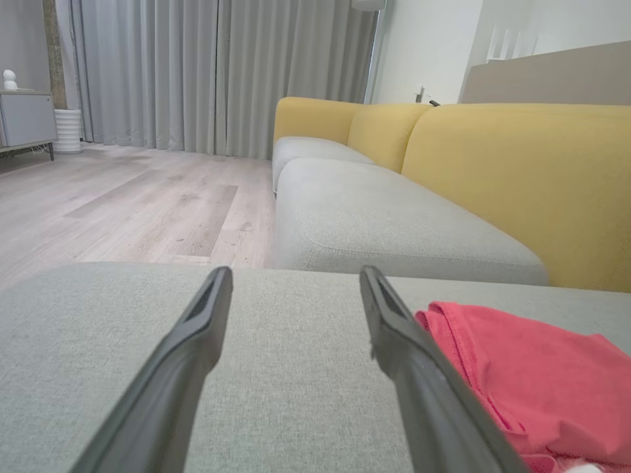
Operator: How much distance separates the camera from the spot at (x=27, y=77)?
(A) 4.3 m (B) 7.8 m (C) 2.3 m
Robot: C
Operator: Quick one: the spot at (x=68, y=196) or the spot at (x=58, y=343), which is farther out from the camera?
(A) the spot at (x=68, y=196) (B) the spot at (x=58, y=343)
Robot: A
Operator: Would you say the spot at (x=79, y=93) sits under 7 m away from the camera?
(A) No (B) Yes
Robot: B
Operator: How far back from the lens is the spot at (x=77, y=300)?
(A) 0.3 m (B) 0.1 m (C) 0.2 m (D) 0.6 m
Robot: A
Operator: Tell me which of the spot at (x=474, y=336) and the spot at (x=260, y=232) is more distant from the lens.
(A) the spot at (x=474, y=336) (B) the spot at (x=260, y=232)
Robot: B
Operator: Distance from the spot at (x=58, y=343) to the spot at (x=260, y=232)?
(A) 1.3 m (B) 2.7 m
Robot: A
